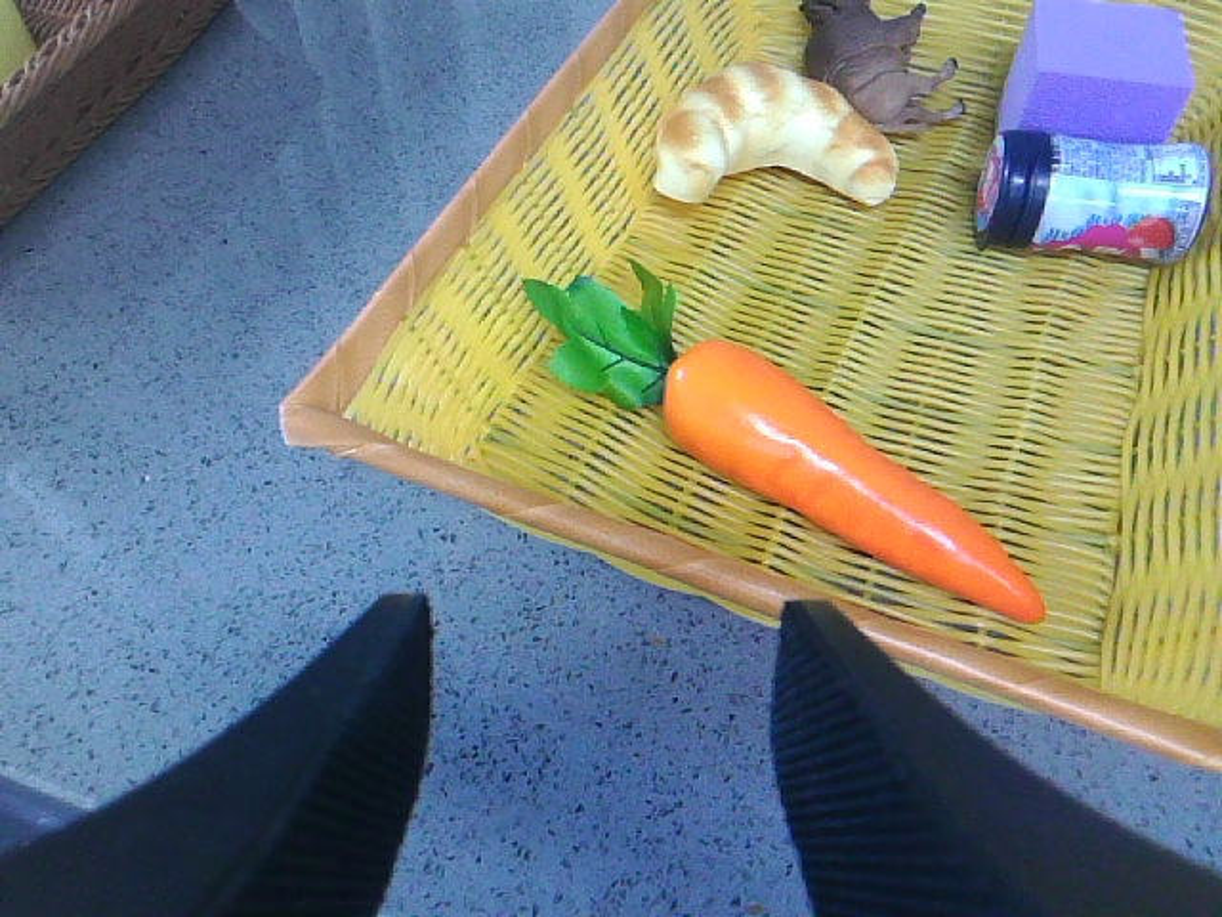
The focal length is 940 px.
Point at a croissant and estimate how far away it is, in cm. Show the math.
Pixel: (757, 115)
Opposite edges: (660, 131), (883, 136)
Size in the image = √((883 - 660)² + (136 - 131)²) = 223 px
Actual size ≈ 9.9 cm
Depth = focal length × actual size / size in the image = 940 × 9.9 / 223 = 41.7 cm
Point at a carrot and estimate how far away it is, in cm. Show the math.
Pixel: (739, 415)
Opposite edges: (533, 281), (1030, 580)
Size in the image = √((1030 - 533)² + (580 - 281)²) = 580 px
Actual size ≈ 18.9 cm
Depth = focal length × actual size / size in the image = 940 × 18.9 / 580 = 30.6 cm
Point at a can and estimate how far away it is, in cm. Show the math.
Pixel: (1054, 191)
Opposite edges: (1088, 251), (1097, 143)
Size in the image = √((1097 - 1088)² + (251 - 143)²) = 108 px
Actual size ≈ 4.2 cm
Depth = focal length × actual size / size in the image = 940 × 4.2 / 108 = 36.6 cm
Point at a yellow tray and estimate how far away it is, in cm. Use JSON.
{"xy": [1045, 386], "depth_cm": 36.0}
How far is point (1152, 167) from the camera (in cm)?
37.0
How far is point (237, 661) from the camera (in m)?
0.309
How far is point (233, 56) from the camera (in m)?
0.491
